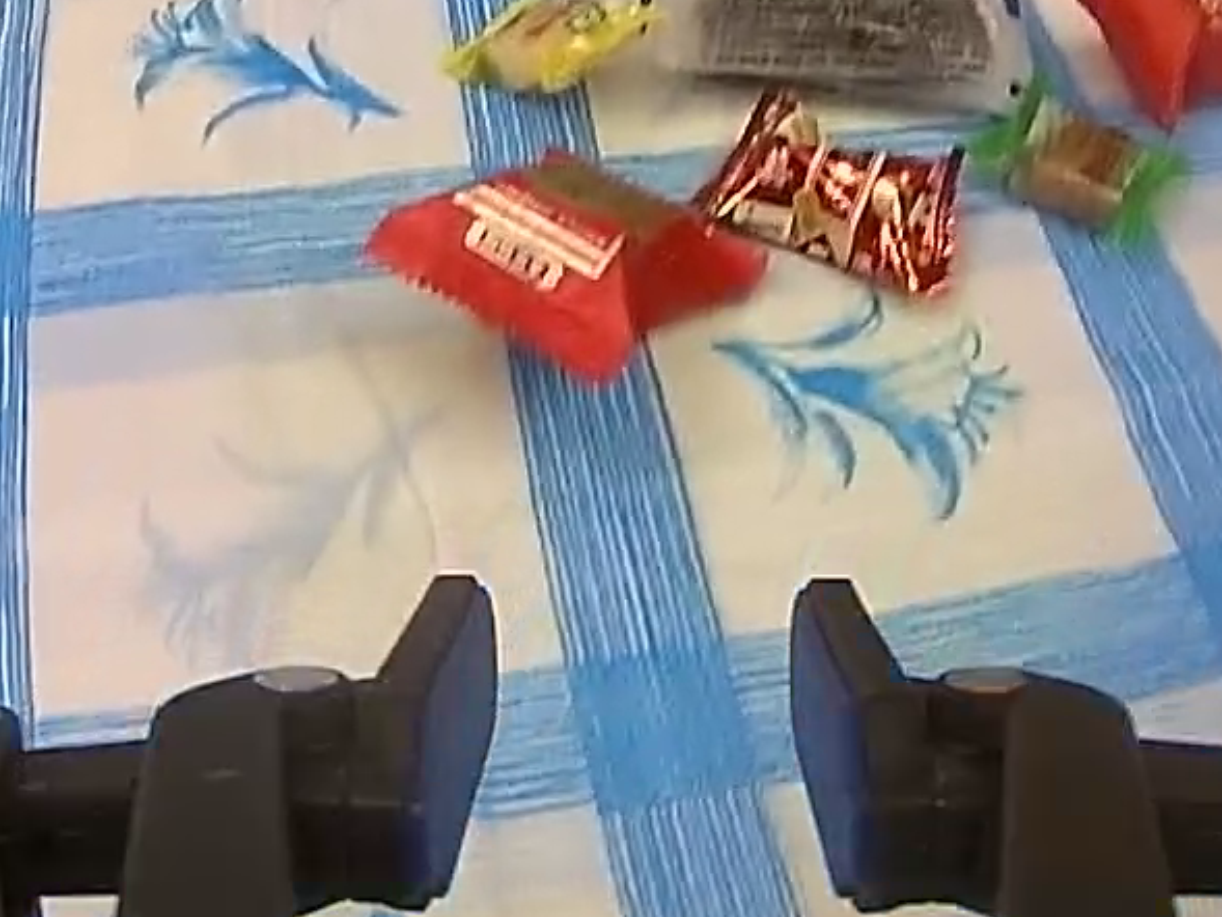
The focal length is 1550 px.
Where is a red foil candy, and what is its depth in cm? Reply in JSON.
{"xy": [837, 212], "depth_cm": 31.1}
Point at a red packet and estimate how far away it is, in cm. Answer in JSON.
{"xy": [561, 252], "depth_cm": 26.7}
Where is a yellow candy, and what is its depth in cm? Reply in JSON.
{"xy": [544, 38], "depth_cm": 33.2}
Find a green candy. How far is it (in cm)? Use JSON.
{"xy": [1077, 162], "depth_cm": 32.4}
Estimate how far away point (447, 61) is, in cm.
34.2
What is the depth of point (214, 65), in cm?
33.8
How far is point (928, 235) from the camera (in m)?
0.31
